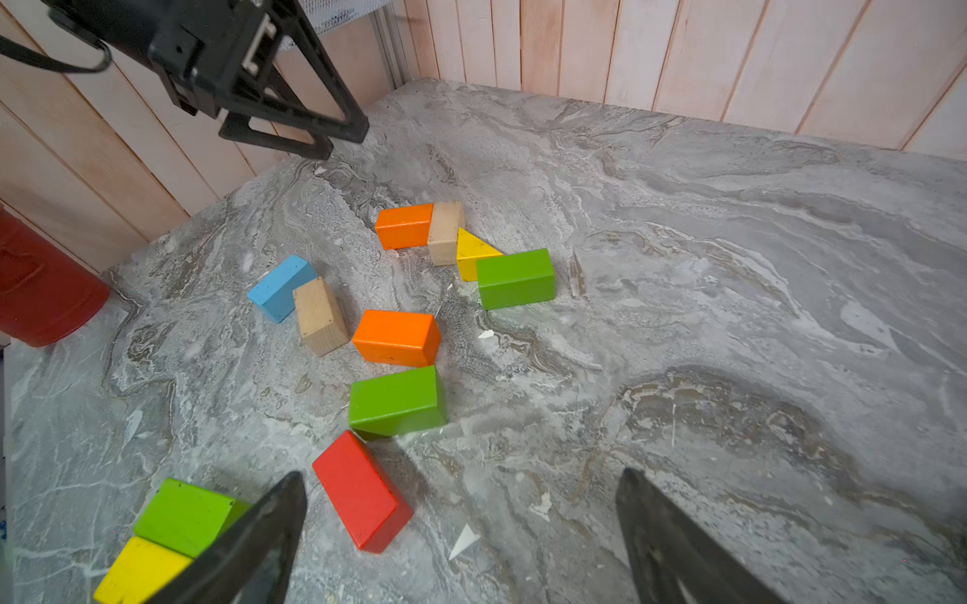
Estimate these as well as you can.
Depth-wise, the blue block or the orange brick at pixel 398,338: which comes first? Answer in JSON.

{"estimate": "orange brick"}

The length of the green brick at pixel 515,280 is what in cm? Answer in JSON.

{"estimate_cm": 6.0}

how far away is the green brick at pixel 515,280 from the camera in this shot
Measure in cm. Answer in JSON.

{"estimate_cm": 26.5}

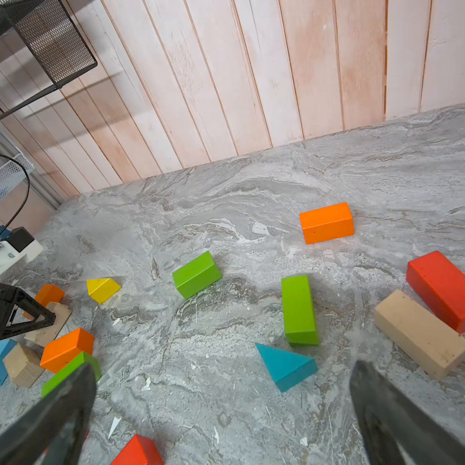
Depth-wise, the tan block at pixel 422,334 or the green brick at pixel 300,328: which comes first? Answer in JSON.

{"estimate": "tan block"}

